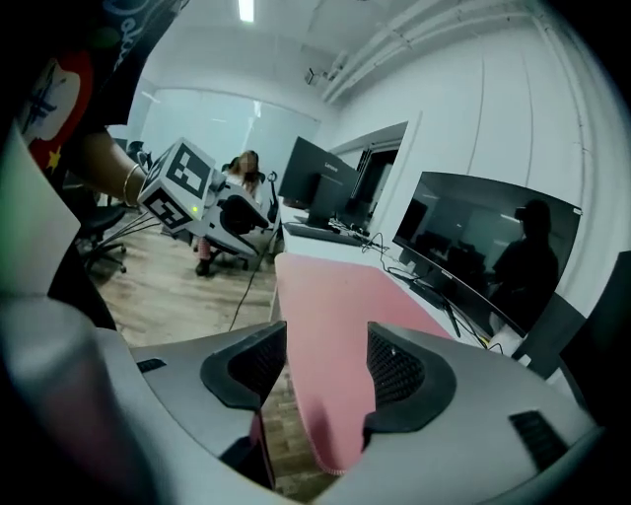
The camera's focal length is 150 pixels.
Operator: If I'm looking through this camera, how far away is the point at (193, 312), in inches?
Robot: Somewhere near 32.0 inches.
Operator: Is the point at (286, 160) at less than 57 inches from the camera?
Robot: no
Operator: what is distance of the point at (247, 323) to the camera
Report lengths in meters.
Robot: It's roughly 0.943 meters from the lens.
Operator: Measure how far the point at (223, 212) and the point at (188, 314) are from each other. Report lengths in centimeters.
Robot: Around 108.6 centimeters, point to point.
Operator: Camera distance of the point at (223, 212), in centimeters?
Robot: The depth is 19.9 centimeters.
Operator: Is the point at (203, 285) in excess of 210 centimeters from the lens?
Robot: no
